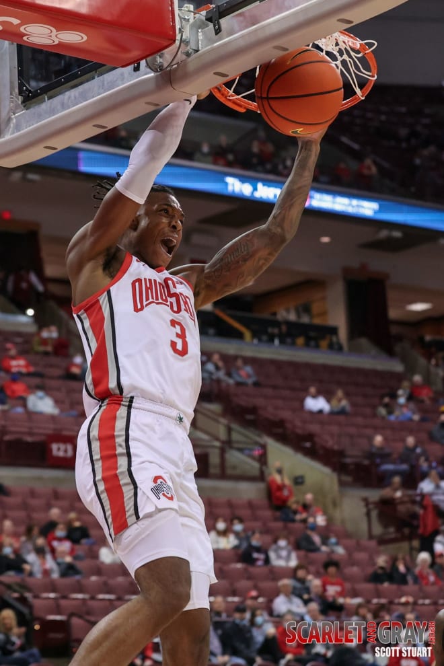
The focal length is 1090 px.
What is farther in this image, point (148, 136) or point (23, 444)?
point (23, 444)

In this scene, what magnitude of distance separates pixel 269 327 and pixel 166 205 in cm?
1830

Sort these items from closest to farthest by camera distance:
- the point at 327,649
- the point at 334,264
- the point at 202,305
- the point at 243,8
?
the point at 243,8
the point at 202,305
the point at 327,649
the point at 334,264

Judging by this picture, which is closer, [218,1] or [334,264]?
[218,1]

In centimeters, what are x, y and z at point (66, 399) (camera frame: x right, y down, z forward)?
(-222, 96, 1562)

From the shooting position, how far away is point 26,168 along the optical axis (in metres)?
17.9

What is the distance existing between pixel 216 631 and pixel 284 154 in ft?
38.8

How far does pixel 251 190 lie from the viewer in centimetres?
1931

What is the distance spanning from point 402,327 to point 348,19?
25.9m

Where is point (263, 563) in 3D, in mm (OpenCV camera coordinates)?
(483, 2690, 12727)

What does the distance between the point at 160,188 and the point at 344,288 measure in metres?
20.5

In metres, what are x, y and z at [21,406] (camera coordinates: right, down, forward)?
(-2.74, 1.01, 14.91)

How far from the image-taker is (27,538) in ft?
36.5

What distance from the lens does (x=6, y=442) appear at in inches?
550

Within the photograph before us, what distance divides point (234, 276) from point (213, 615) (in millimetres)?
6731

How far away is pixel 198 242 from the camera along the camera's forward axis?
22.0m

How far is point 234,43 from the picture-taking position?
3463 mm

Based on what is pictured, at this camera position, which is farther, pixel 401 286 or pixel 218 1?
pixel 401 286

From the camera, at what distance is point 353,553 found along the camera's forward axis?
46.9ft

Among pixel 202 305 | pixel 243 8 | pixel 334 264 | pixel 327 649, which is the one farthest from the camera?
pixel 334 264

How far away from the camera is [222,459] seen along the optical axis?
16.0 metres

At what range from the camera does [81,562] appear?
36.7 feet

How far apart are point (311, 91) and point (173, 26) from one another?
0.63m
